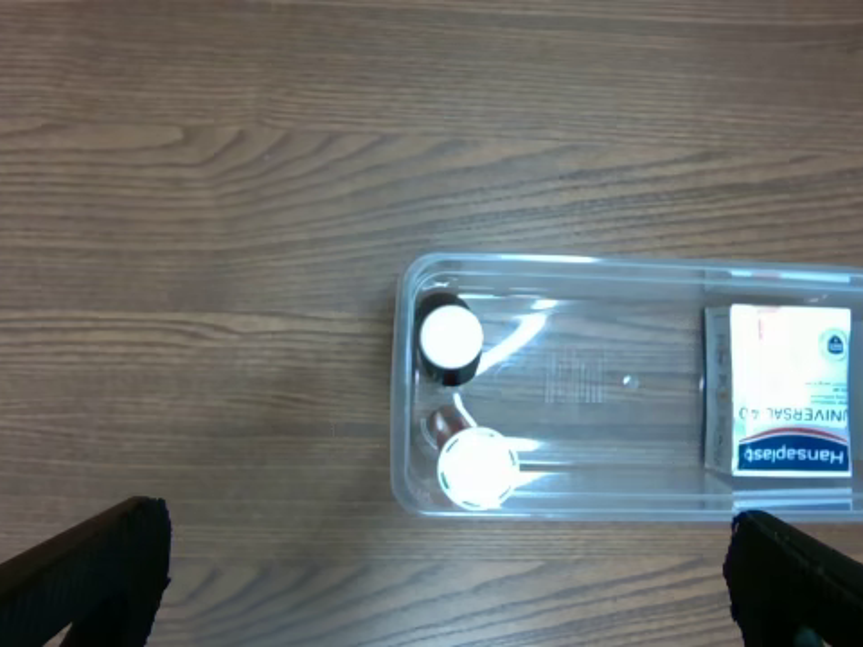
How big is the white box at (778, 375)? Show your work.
True size ≈ 10.4 cm
Opposite edges: (778, 306), (778, 475)
Size in the image = 475 - 306 = 169 px
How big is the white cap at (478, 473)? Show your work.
True size ≈ 3.3 cm
Opposite edges: (478, 428), (478, 509)
Size in the image = 509 - 428 = 81 px
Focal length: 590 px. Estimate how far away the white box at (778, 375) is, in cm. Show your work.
Distance from the camera = focal length × true size / size in the image = 590 × 10.4 / 169 = 36.3 cm
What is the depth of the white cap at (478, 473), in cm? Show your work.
Distance from the camera = focal length × true size / size in the image = 590 × 3.3 / 81 = 24.0 cm
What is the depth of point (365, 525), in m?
0.38
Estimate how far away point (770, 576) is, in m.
0.08
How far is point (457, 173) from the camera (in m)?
0.39
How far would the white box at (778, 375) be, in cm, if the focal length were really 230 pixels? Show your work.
Distance from the camera = focal length × true size / size in the image = 230 × 10.4 / 169 = 14.2 cm
